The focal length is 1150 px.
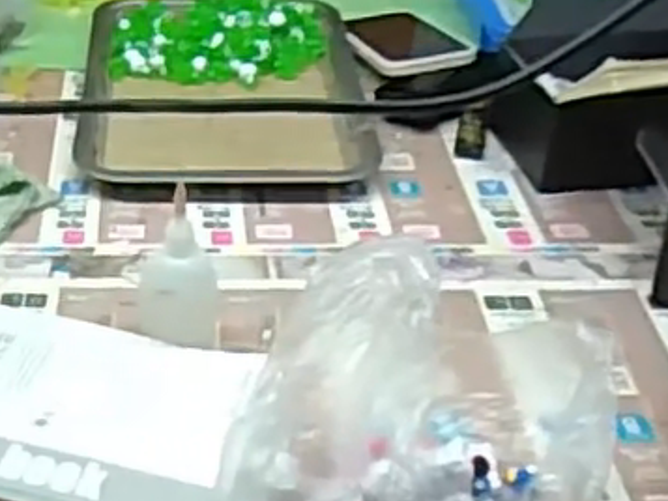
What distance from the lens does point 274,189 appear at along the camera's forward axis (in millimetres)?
773

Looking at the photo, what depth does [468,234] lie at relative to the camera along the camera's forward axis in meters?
0.751

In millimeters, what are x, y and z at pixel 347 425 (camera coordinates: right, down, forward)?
(5, 78, 521)

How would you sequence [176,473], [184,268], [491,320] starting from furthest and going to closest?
[491,320]
[184,268]
[176,473]

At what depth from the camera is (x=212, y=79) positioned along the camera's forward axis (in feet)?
2.929

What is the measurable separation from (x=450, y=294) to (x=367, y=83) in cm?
24.6

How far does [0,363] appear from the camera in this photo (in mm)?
598

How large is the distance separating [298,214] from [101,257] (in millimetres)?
135

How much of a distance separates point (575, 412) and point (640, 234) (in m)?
0.276

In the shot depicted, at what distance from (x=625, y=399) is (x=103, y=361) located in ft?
0.905

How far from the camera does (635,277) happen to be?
2.371ft

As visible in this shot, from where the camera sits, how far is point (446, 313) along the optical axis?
0.679 m

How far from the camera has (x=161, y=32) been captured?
3.029ft

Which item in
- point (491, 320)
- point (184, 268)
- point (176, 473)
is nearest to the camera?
point (176, 473)

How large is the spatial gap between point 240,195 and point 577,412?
0.310m

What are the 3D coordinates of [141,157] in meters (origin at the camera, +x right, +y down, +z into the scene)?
(-0.135, -0.065, 0.803)

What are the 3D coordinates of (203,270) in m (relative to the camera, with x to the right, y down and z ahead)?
(-0.070, 0.010, 0.611)

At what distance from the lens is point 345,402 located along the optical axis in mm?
520

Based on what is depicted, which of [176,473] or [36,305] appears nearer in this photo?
[176,473]

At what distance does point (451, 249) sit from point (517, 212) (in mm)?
63

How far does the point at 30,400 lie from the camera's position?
1.898ft

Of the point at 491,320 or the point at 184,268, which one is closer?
the point at 184,268
